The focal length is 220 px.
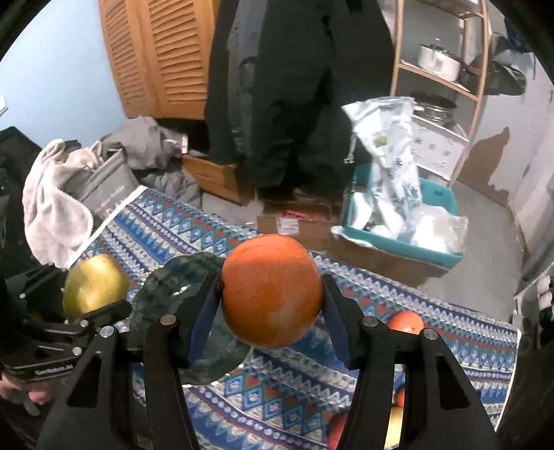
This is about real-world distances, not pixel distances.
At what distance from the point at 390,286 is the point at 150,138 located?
92.3cm

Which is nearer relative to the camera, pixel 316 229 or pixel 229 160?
pixel 229 160

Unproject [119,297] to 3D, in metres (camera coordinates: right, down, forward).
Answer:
(-0.134, 0.063, 0.141)

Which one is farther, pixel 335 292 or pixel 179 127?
pixel 179 127

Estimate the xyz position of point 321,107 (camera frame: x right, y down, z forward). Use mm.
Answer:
(114, -299, 486)

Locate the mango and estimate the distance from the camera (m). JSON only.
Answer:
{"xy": [94, 282], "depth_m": 0.125}

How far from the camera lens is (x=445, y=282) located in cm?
71.3

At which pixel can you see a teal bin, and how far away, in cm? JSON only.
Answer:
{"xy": [401, 240], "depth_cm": 48.4}

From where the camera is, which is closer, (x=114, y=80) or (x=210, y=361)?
(x=210, y=361)

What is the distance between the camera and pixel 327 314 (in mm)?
96

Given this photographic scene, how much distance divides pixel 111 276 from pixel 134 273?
32.7 centimetres

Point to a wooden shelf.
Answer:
(454, 85)

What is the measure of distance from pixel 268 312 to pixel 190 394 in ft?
1.019

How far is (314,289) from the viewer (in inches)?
3.96

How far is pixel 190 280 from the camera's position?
386 millimetres

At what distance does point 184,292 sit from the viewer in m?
0.377

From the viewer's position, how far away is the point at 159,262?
42.5 centimetres

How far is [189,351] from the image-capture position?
0.061m

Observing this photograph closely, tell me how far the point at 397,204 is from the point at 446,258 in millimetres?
193

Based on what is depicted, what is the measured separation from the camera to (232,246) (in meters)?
0.429
